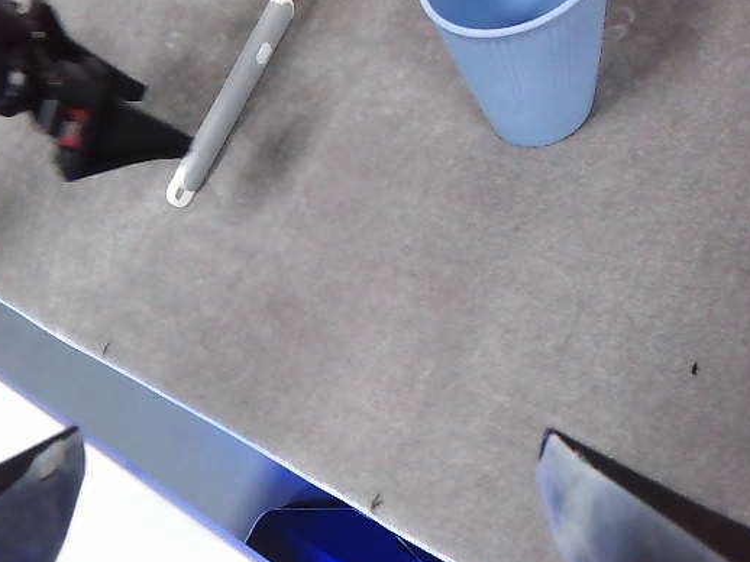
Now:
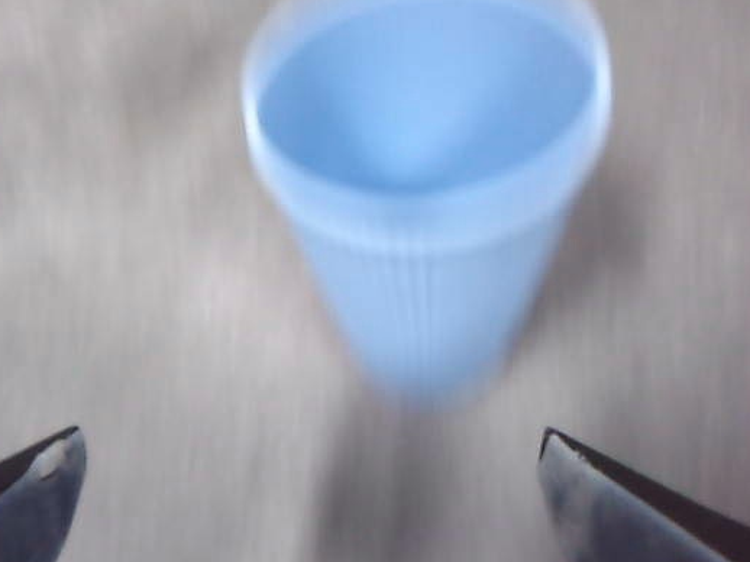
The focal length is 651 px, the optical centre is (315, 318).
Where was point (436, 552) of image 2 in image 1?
[524, 234]
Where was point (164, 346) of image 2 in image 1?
[374, 129]
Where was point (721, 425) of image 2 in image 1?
[719, 161]
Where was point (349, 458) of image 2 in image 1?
[481, 188]
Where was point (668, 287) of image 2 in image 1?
[711, 73]
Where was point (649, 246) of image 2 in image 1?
[706, 45]
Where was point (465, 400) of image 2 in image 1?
[555, 152]
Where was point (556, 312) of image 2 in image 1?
[629, 94]
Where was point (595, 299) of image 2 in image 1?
[658, 84]
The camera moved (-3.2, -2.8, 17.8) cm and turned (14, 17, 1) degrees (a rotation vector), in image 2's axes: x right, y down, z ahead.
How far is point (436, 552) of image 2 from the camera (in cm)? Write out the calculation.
In image 1: (524, 234)
Lens distortion: small
Corrected for the turn = (524, 234) rotated by (-14, -17, -1) degrees = (323, 393)
Disparity in y = 393 − 552 = -159 px
Pixels from centre = 393 − 318 = 75 px
Depth = (focal length × move down − pixels from centre × move ahead) / disparity = (651 × (-2.8) − 75 × 17.8) / (-159) = (-1822.8 − 1335) / (-159) = -3157.8 / (-159) = 19.9 cm
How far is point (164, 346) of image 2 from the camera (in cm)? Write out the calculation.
In image 1: (374, 129)
Lens distortion: small
Corrected for the turn = (374, 129) rotated by (-14, -17, -1) degrees = (177, 293)
Disparity in y = 293 − 346 = -53 px
Pixels from centre = 293 − 318 = -25 px
Depth = (focal length × move down − pixels from centre × move ahead) / disparity = (651 × (-2.8) − (-25) × 17.8) / (-53) = (-1822.8 − (-445)) / (-53) = -1377.8 / (-53) = 26.0 cm
